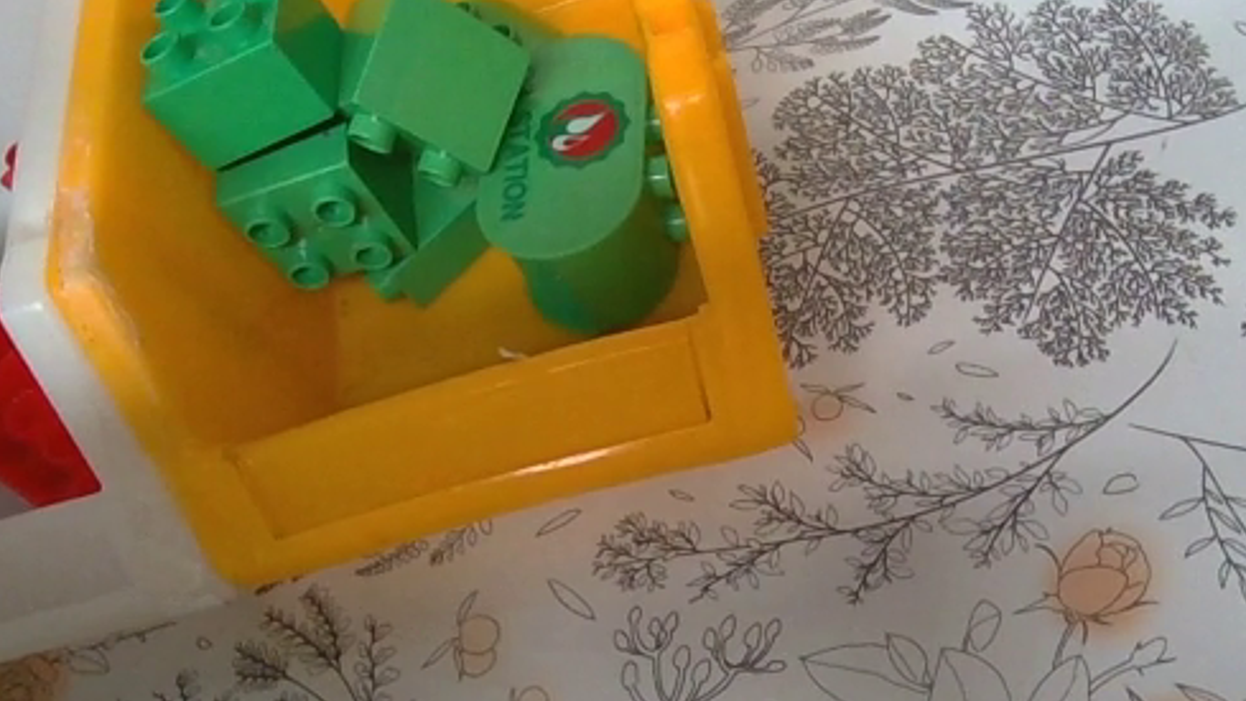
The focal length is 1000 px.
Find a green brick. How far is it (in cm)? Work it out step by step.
Position in the image: (243, 59)
Opposite edges: (147, 104), (333, 15)
Apparent size = √((333 − 147)² + (104 − 15)²) = 206 px
Real size ≈ 4.2 cm
Depth = focal length × real size / apparent size = 1000 × 4.2 / 206 = 20.4 cm
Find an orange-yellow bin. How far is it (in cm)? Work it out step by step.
Position in the image: (322, 429)
Opposite edges: (50, 262), (733, 91)
Apparent size = √((733 − 50)² + (262 − 91)²) = 704 px
Real size ≈ 12.2 cm
Depth = focal length × real size / apparent size = 1000 × 12.2 / 704 = 17.3 cm
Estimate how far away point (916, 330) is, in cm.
22.3
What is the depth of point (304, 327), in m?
0.233
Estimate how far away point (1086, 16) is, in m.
0.249
